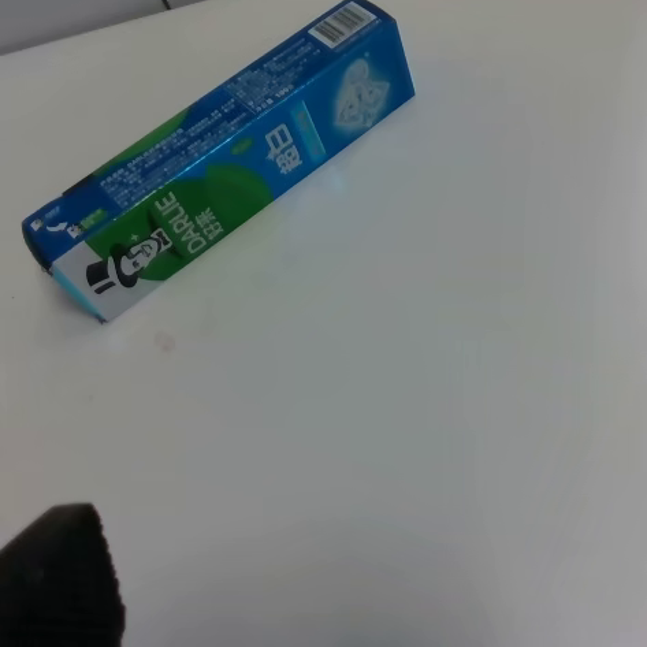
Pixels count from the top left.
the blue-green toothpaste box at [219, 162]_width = 0.072 m
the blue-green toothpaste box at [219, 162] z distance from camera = 0.469 m
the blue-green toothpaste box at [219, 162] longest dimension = 0.251 m
